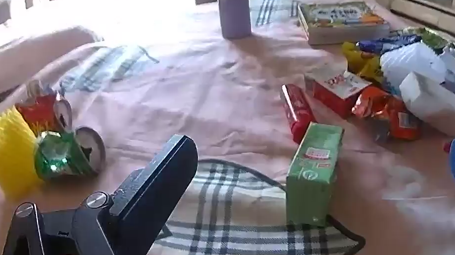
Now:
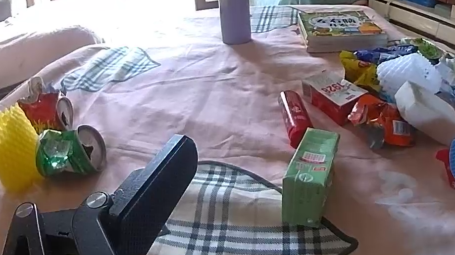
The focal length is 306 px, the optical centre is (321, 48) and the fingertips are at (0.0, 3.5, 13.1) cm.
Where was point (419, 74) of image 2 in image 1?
[423, 64]
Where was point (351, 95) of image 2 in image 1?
[354, 87]
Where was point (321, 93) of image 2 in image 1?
[323, 86]
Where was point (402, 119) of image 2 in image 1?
[408, 111]
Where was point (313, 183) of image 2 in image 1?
[318, 181]
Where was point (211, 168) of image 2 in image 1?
[212, 166]
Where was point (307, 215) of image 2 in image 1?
[312, 214]
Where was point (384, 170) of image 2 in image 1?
[391, 164]
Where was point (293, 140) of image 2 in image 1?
[296, 135]
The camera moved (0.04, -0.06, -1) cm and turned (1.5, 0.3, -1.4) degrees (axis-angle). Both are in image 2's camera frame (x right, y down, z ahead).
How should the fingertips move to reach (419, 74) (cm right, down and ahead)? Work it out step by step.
Same point in image 1: (423, 64)
Lens distortion: small
With the camera's turn undone = (423, 64) rotated by (-1.5, -0.3, 1.4) degrees = (421, 74)
Parallax in x = 421 - 419 = 2 px, too small to triangulate
Estimated depth ≈ 36.0 cm
Right of the camera ≈ 12.0 cm
Down from the camera ≈ 3.2 cm
Offset = (right, down, depth) - fingertips = (12.0, 3.2, 36.0) - (0.0, 3.5, 13.1) = (12.0, -0.3, 22.9) cm
Between the fingers? no
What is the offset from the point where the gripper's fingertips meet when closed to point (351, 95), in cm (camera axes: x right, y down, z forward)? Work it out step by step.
Same point in image 1: (354, 87)
Lens distortion: small
With the camera's turn undone = (354, 87) rotated by (-1.5, -0.3, 1.4) degrees = (351, 96)
Parallax in y = 96 - 95 = 1 px, too small to triangulate
Estimated depth ≈ 37.0 cm
Right of the camera = (x - centre x) × depth / focal length = (351 - 321) × 37.0 / 306 = 3.6 cm
Down from the camera = (y - centre y) × depth / focal length = (95 - 48) × 37.0 / 306 = 5.7 cm
Offset = (right, down, depth) - fingertips = (3.6, 5.7, 37.0) - (0.0, 3.5, 13.1) = (3.6, 2.2, 23.9) cm
Between the fingers? no
